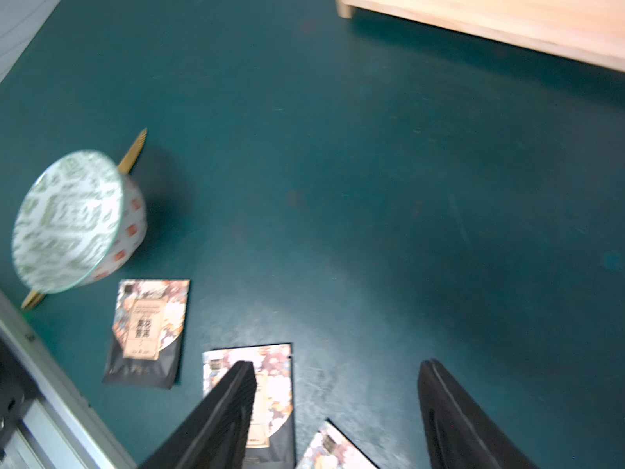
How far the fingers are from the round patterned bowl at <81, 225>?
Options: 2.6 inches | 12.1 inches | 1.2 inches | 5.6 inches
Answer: 12.1 inches
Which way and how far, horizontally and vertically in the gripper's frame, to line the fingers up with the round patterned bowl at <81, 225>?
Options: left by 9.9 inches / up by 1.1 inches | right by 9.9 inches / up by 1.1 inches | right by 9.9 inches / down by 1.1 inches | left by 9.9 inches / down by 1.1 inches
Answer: left by 9.9 inches / down by 1.1 inches
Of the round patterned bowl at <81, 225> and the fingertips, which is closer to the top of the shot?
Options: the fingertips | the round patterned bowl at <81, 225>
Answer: the round patterned bowl at <81, 225>
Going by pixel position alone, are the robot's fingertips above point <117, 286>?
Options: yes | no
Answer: no
